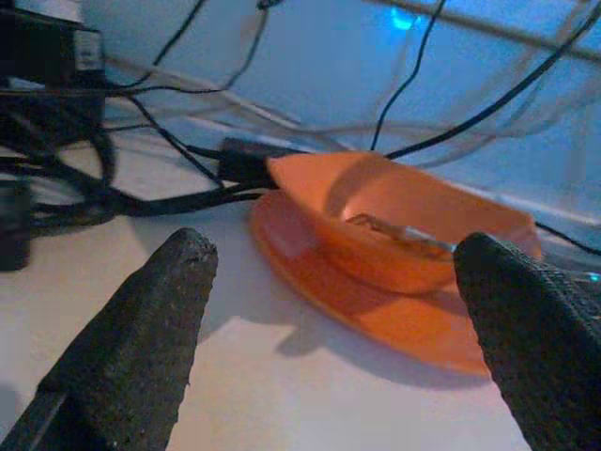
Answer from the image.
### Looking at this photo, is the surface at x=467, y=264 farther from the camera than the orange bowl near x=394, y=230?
no

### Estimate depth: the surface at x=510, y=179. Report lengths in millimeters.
Roughly 442 mm from the viewpoint.

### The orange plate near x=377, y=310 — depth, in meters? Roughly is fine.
The camera is 0.24 m from the orange plate near x=377, y=310.

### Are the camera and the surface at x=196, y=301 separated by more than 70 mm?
yes

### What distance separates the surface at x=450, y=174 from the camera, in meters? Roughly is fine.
It's roughly 0.44 m from the lens.

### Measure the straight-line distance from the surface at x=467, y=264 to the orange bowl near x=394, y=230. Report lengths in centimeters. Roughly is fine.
Straight line: 14 cm.

